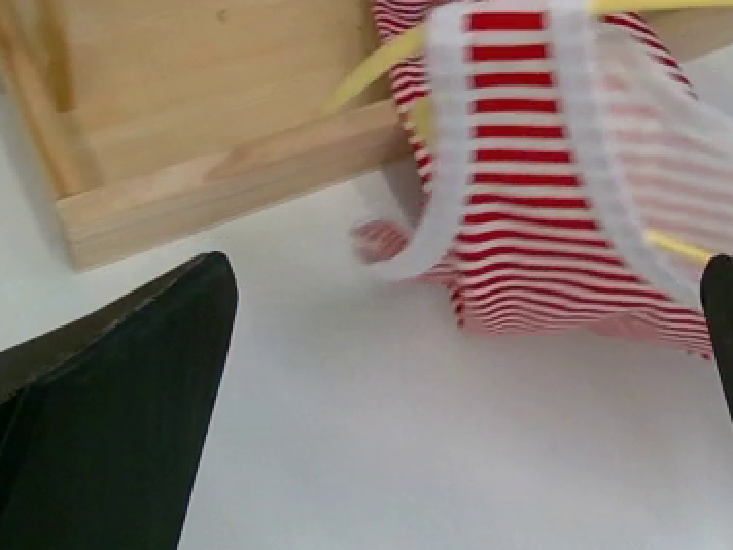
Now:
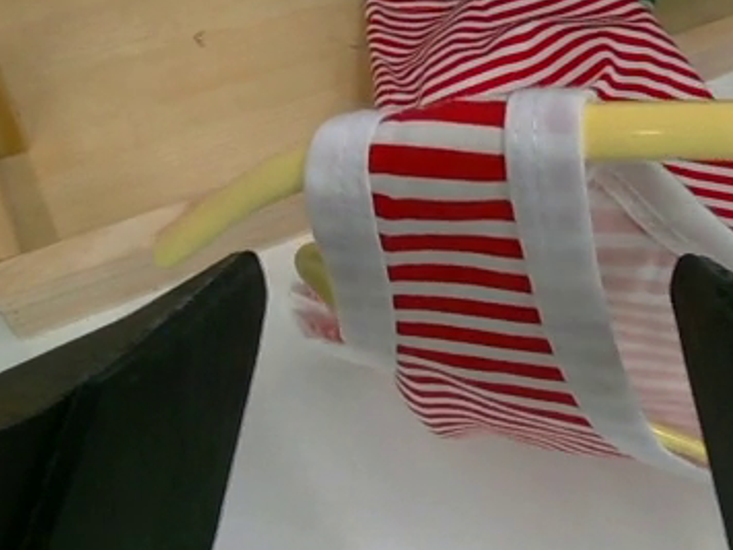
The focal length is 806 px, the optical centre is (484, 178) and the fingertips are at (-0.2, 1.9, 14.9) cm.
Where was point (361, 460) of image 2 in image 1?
[398, 375]
